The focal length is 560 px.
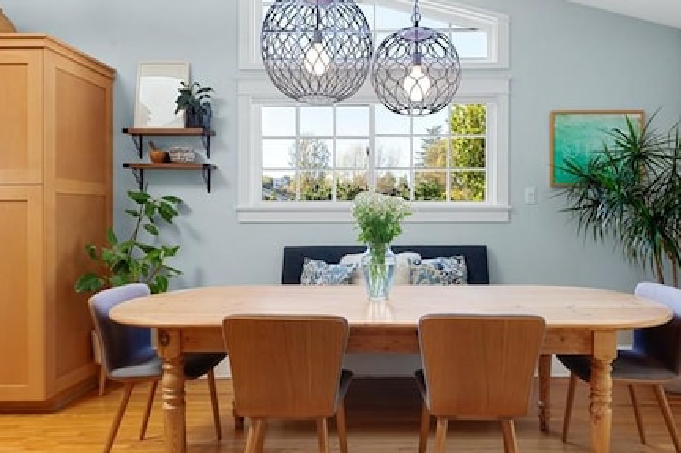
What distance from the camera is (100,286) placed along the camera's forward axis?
3.44 m

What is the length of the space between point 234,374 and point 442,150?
2639 mm

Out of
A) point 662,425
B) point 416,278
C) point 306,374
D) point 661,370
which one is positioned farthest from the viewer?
point 416,278

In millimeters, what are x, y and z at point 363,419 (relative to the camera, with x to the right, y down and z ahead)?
(127, 1044, 3025)

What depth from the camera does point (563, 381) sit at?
3706mm

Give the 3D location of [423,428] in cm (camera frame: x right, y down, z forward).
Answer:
(34, 83, 228)

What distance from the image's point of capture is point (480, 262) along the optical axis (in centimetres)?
378

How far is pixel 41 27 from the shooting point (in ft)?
13.2

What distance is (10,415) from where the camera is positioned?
3.24 metres

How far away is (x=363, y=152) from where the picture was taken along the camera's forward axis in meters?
4.07

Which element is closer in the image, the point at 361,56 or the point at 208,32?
the point at 361,56

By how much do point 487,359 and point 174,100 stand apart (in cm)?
300

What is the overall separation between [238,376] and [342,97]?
1210mm

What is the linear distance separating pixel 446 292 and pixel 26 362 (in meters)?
2.38

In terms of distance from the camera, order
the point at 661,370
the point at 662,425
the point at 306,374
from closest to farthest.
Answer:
the point at 306,374 < the point at 661,370 < the point at 662,425

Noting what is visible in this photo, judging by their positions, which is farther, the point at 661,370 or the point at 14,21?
the point at 14,21

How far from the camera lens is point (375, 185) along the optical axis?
4.06 m

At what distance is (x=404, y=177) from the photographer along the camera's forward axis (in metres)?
4.05

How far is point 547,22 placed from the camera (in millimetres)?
3843

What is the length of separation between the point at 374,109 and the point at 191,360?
2.25m

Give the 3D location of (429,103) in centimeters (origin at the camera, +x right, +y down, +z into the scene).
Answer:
(41, -57, 255)

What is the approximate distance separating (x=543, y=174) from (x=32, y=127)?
3219 millimetres

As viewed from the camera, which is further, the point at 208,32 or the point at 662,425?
the point at 208,32
